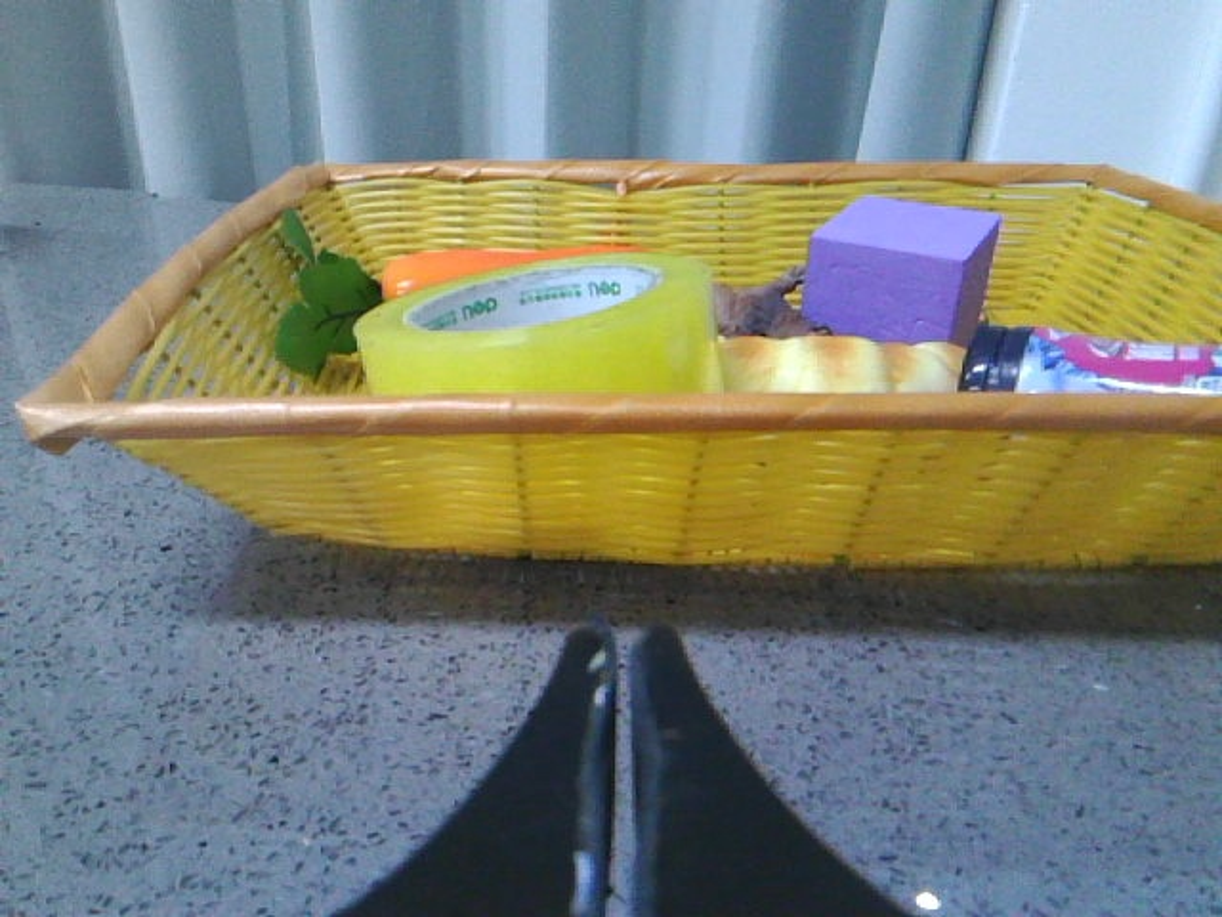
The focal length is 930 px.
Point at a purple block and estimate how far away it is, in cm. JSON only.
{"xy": [902, 262], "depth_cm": 35.9}
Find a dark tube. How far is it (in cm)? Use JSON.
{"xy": [1098, 360], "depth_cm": 28.9}
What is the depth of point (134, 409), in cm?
21.2
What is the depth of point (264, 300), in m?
0.344
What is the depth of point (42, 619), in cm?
24.7
